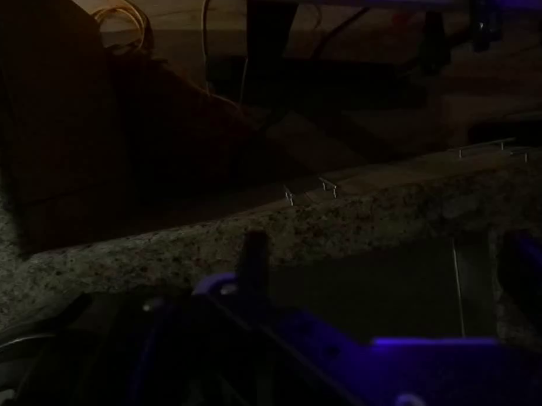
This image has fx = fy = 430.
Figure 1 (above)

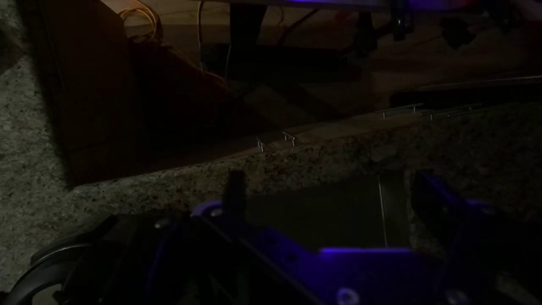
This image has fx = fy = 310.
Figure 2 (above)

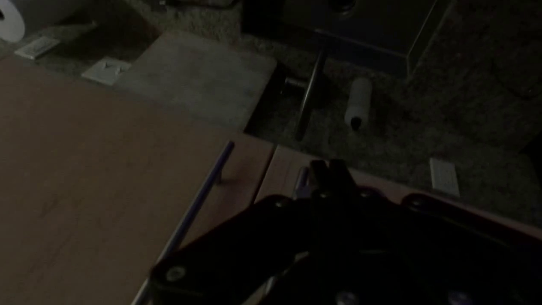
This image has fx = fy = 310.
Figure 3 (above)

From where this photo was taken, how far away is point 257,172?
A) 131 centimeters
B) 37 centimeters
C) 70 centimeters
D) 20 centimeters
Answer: B) 37 centimeters
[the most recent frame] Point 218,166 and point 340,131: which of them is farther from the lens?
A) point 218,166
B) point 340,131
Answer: B) point 340,131
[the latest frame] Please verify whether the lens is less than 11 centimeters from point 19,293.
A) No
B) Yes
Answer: A) No
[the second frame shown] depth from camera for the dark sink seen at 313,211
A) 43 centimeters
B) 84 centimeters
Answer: B) 84 centimeters
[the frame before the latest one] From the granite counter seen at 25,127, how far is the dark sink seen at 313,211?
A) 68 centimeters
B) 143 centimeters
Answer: A) 68 centimeters
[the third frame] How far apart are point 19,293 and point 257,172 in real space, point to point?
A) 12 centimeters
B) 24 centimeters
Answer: B) 24 centimeters
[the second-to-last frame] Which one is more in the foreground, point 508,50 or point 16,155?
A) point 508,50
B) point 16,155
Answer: B) point 16,155
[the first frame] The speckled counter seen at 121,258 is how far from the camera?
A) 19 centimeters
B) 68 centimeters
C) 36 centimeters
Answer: B) 68 centimeters
